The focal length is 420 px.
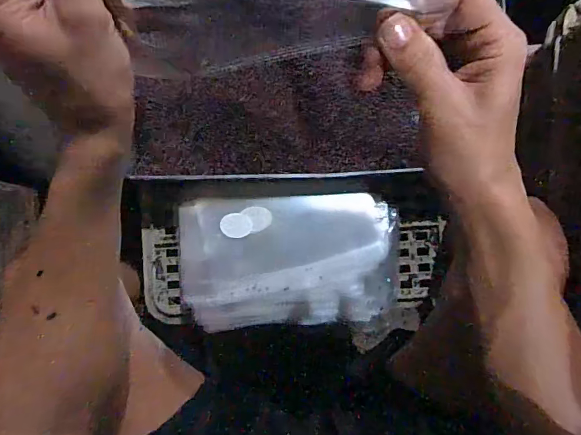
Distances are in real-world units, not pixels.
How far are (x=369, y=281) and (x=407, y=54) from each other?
13.12 inches

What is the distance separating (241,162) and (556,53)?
0.424m

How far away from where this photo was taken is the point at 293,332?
50.0 cm

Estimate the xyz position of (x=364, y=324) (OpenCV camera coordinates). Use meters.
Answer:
(0.088, 0.128, 0.504)

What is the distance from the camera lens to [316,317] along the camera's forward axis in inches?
20.00

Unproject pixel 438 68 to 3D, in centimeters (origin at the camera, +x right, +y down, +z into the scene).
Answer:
(7.8, -7.9, 22.4)

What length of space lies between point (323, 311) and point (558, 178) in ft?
1.063

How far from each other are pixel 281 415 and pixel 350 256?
0.198m

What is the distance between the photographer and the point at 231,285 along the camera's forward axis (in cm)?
51.5

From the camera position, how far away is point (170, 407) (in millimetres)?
395

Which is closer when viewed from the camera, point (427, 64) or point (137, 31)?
point (427, 64)

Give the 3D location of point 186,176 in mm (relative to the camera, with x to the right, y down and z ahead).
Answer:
(-131, -51, 533)

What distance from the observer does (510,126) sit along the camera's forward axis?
0.242m

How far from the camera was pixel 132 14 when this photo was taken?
0.505 m

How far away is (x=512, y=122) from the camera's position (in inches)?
9.49

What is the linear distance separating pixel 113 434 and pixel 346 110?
0.410 meters

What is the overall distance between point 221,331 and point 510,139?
0.368 meters

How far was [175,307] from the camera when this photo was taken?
0.553 metres

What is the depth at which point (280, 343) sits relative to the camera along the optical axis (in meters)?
0.492

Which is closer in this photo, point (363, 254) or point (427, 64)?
point (427, 64)
